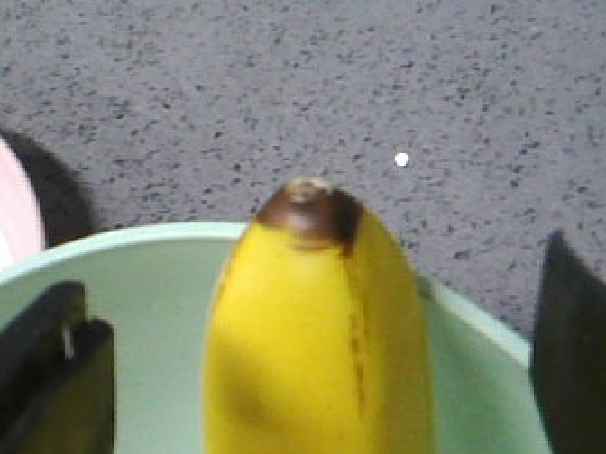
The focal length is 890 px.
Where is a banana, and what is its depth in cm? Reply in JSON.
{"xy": [318, 391], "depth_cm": 14.2}
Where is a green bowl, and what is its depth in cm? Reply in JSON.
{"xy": [150, 278], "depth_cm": 19.3}
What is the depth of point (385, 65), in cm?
31.3
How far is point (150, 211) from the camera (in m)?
0.30
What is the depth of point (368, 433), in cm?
14.7
